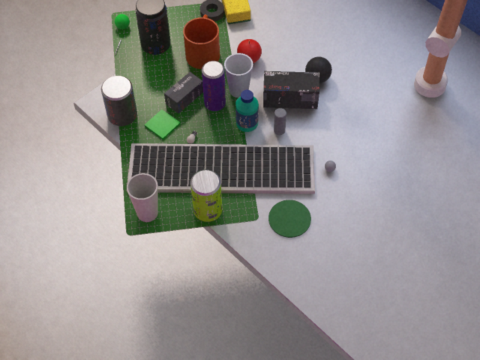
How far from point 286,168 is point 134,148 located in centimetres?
36.2

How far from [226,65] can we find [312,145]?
0.940 ft

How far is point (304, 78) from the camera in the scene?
203.3 centimetres

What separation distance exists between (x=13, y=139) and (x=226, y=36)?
40.92 inches

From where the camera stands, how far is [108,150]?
2854mm

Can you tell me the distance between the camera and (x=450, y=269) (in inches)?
72.00

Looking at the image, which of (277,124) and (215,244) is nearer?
(277,124)

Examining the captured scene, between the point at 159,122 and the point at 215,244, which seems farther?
the point at 215,244

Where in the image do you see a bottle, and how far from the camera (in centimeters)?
[247, 112], 196.7 centimeters

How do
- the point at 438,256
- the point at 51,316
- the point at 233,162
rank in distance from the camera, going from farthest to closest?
the point at 51,316 > the point at 233,162 > the point at 438,256

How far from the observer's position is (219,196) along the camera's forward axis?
183.5 centimetres

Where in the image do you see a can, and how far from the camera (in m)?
(206,195), 1.798 m

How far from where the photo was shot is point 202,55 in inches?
82.52

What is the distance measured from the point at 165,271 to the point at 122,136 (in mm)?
699

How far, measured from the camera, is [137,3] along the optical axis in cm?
206.3

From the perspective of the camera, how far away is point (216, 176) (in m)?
1.819

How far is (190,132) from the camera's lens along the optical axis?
2.033 m

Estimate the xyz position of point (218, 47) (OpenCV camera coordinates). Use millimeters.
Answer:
(-54, -334, 2117)

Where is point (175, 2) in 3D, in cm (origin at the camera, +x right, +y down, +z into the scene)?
(-24.9, -68.2, 322.2)
